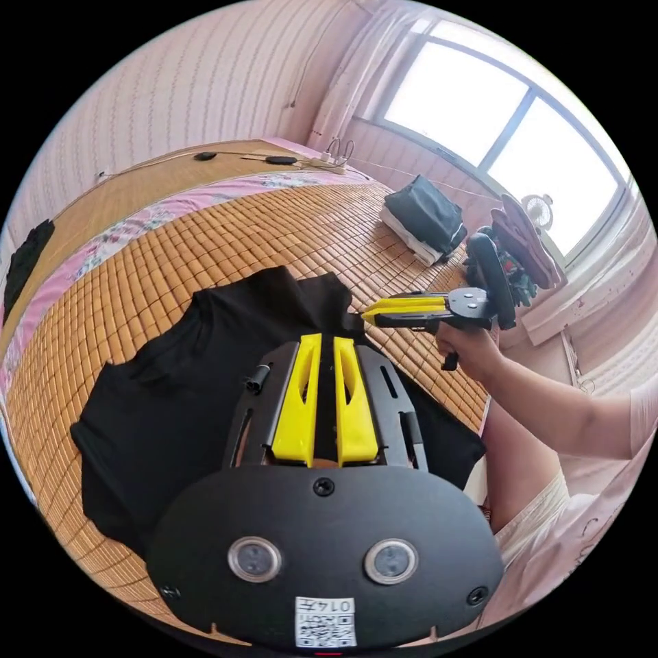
Range to pixel [243, 229]?
[a] 68.6 centimetres
[b] 37.7 centimetres
-> b
What depth does the camera see pixel [197, 401] at?
[a] 34.5 centimetres
[b] 20.2 centimetres
-> b
Taking pixel [167, 401] as the reference, how far behind it is pixel [421, 271] in depth?
[a] 18.7 centimetres
[b] 31.9 centimetres
-> b
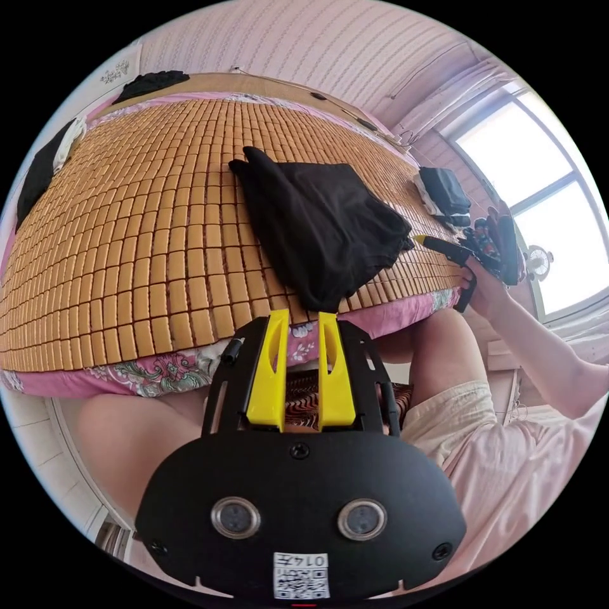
Range to pixel [371, 440]?
[a] 4.8 centimetres
[b] 9.7 centimetres
-> a
What depth does the camera see pixel [354, 184] at?
[a] 37.5 centimetres
[b] 26.2 centimetres
-> a
Taking pixel [368, 376] as the reference, how far behind it is pixel [157, 407] in depth?
[a] 9.2 centimetres
[b] 4.8 centimetres
-> a
